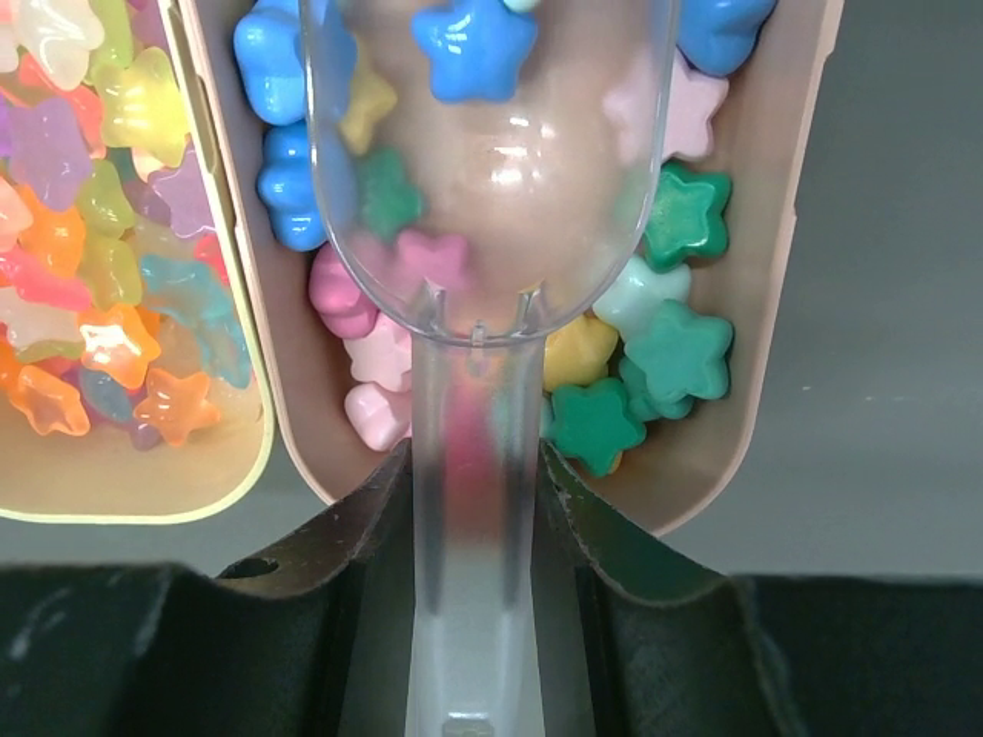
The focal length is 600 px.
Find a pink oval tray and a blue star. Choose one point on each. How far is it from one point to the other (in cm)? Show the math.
Pink oval tray: at (744, 346), depth ≈ 13.4 cm
Blue star: at (473, 46), depth ≈ 9.1 cm
Offset in the image plane ≈ 7.3 cm
Depth offset = 13.4 − 9.1 = 4.3 cm
Total distance = √(offset in the image plane² + depth offset²) = √(7.3² + 4.3²) = 8.5 cm
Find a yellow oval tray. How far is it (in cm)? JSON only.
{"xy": [231, 499], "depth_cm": 15.3}
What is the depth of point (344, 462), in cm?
15.3
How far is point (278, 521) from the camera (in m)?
0.20
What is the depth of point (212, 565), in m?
0.21
